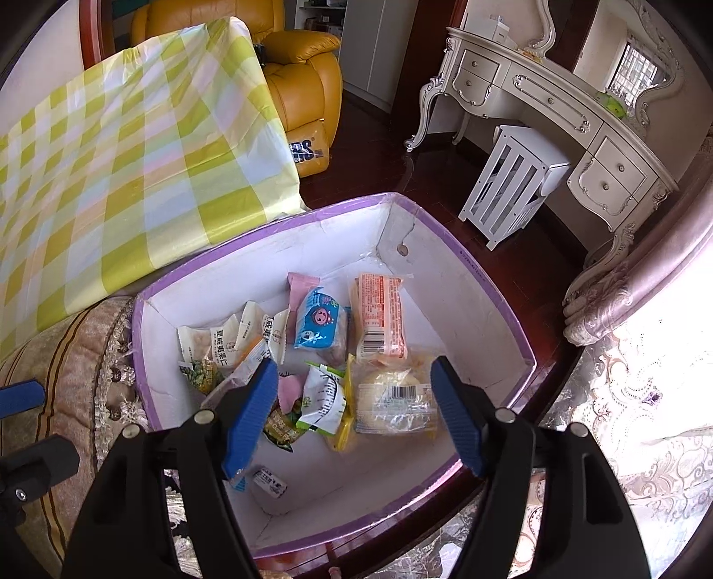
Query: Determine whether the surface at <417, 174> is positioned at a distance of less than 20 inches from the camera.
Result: No
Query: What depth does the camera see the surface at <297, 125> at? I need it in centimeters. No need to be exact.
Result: Around 88 centimeters.
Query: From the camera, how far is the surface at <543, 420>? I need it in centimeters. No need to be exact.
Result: Maybe 65 centimeters.
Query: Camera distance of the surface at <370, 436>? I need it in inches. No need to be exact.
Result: It's about 10 inches away.
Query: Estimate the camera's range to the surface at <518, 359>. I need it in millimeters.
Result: 227 millimeters from the camera.
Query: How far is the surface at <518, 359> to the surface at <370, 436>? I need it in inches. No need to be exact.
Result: About 7 inches, straight-line.
